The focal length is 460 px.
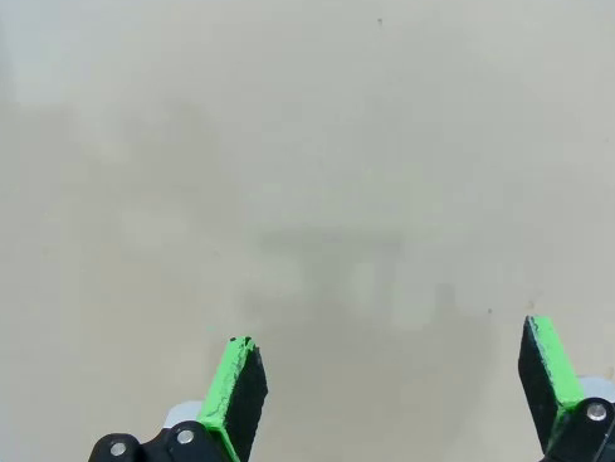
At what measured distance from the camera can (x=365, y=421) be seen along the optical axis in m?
0.243

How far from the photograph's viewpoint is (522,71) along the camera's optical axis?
272 mm

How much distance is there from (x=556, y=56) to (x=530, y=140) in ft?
0.241

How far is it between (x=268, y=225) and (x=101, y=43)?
190mm

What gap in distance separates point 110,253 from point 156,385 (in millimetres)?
86

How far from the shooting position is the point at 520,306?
0.814ft

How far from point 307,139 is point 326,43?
69 mm

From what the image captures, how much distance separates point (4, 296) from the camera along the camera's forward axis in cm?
27.0

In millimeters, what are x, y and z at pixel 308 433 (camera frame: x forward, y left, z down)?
(244, 0, 115)

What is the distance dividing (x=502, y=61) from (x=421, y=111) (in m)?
0.072

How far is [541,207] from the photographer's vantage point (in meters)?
0.257

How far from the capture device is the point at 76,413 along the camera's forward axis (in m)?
0.255

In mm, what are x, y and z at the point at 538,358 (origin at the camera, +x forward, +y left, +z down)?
(103, -58, 32)

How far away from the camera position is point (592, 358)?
0.239m

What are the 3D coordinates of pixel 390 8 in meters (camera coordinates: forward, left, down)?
(0.285, -0.055, -0.152)

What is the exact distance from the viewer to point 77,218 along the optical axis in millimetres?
275

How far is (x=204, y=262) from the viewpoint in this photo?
0.265 metres

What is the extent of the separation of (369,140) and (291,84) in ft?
0.201
